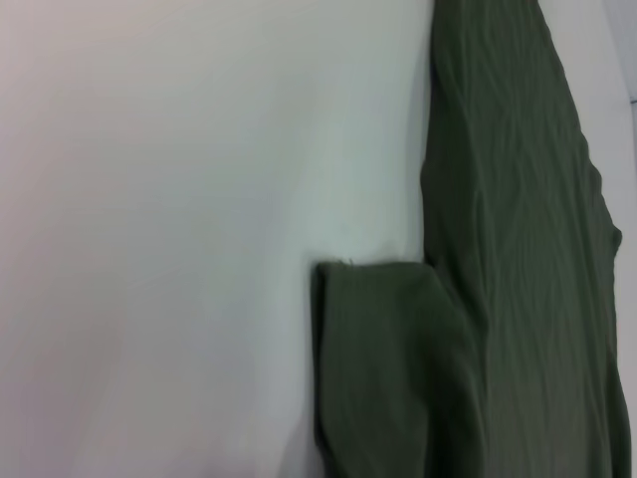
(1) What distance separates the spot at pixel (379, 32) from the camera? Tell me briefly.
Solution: Its depth is about 29.1 cm.
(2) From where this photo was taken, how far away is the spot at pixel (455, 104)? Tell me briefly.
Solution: I'd say 31.8 cm.
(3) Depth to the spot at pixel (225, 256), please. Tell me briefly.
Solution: Its depth is about 18.0 cm.
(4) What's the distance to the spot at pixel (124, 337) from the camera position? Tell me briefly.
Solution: Depth: 14.7 cm.
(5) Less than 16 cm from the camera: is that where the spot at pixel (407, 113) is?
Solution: No
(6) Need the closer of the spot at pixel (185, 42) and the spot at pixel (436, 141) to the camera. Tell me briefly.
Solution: It's the spot at pixel (185, 42).
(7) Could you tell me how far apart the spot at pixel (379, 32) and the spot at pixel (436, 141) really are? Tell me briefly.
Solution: 6.1 cm
